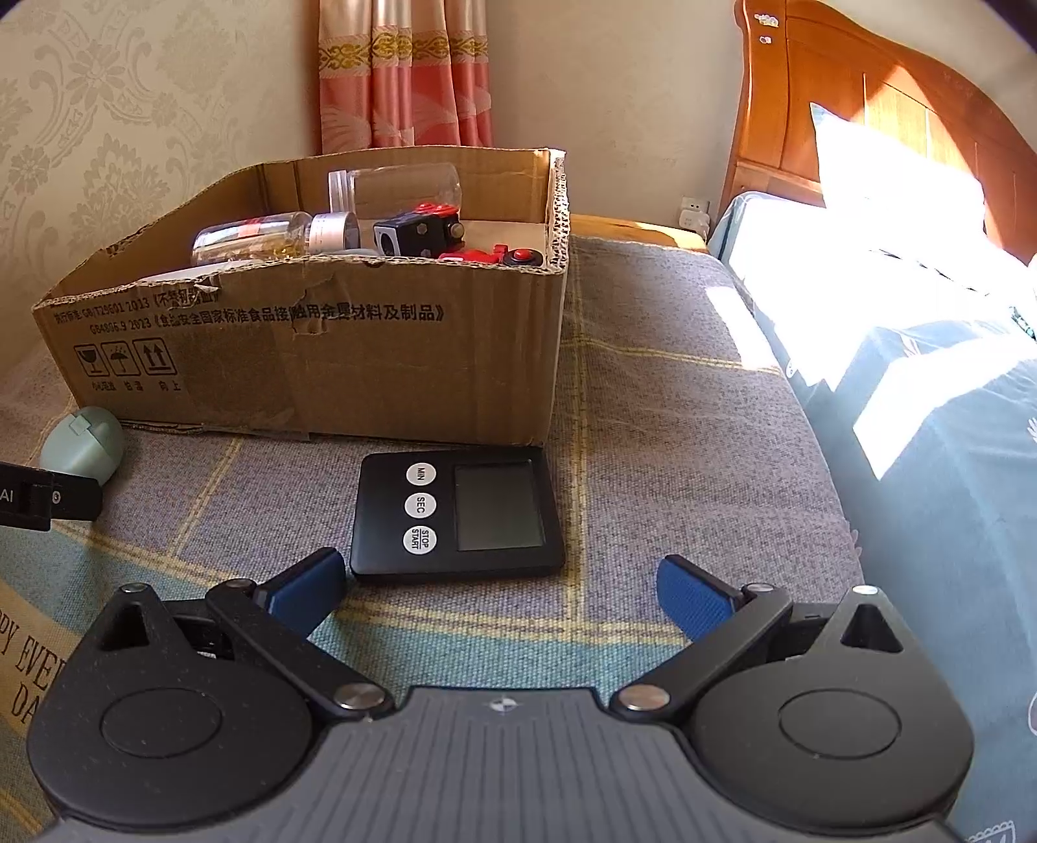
the black timer seen at x=473, y=513 span across - 6.8 cm.
the box seen at x=361, y=346 depth value - 15.4 cm.
depth reading for the black timer seen at x=473, y=513 - 16.0 cm.
